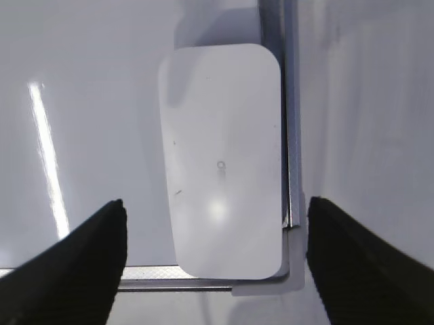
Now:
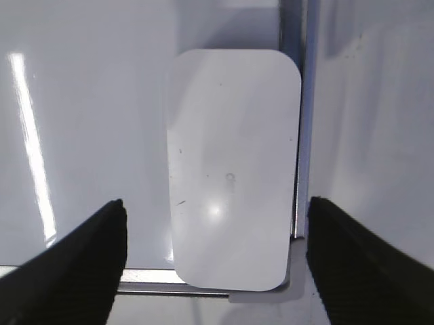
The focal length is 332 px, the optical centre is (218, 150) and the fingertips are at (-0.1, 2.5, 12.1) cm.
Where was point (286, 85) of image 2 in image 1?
[267, 76]
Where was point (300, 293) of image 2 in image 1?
[301, 283]
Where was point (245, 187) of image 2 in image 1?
[236, 175]
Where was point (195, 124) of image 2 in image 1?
[187, 117]
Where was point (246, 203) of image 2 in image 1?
[239, 192]
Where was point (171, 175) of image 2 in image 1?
[167, 167]
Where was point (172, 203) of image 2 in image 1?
[170, 194]
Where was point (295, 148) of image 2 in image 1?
[279, 134]
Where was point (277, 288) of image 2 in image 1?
[276, 278]
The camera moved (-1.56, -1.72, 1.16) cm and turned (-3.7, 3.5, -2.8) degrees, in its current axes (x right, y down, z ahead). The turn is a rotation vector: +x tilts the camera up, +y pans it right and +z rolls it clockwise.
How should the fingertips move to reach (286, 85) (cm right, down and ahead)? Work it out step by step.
Match in image 1: (267, 76)
Lens distortion: small
With the camera's turn undone = (267, 76) rotated by (3.7, -3.5, 2.8) degrees = (251, 56)
Shift in x = 251 − 286 = -35 px
Pixels from centre = 251 − 218 = 33 px
Depth = (focal length × move right − pixels from centre × move ahead) ÷ shift = (332 × (-1.56) − 33 × 1.16) ÷ (-35) = (-517.92 − 38.28) ÷ (-35) = -556.2 ÷ (-35) = 15.9 cm
Right of the camera = (x − centre x) × depth ÷ focal length = (286 − 218) × 15.9 ÷ 332 = 3.3 cm
Down from the camera = (y − centre y) × depth ÷ focal length = (85 − 150) × 15.9 ÷ 332 = -3.1 cm
From the fingertips = (right, down, depth) − fingertips = (3.3, -3.1, 15.9) − (-0.1, 2.5, 12.1) = (3.4, -5.6, 3.8) cm
Would the fingertips close on that exact spot? no
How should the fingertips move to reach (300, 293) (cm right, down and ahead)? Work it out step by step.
Match in image 1: (301, 283)
Lens distortion: small
With the camera's turn undone = (301, 283) rotated by (3.7, -3.5, 2.8) degrees = (272, 260)
Shift in y = 260 − 293 = -33 px
Pixels from centre = 260 − 150 = 110 px
Depth = (focal length × move down − pixels from centre × move ahead) ÷ shift = (332 × (-1.72) − 110 × 1.16) ÷ (-33) = (-571.04 − 127.6) ÷ (-33) = -698.64 ÷ (-33) = 21.2 cm
Right of the camera = (x − centre x) × depth ÷ focal length = (300 − 218) × 21.2 ÷ 332 = 5.2 cm
Down from the camera = (y − centre y) × depth ÷ focal length = (293 − 150) × 21.2 ÷ 332 = 9.1 cm
From the fingertips = (right, down, depth) − fingertips = (5.2, 9.1, 21.2) − (-0.1, 2.5, 12.1) = (5.3, 6.6, 9.1) cm
Would the fingertips close on that exact spot? no
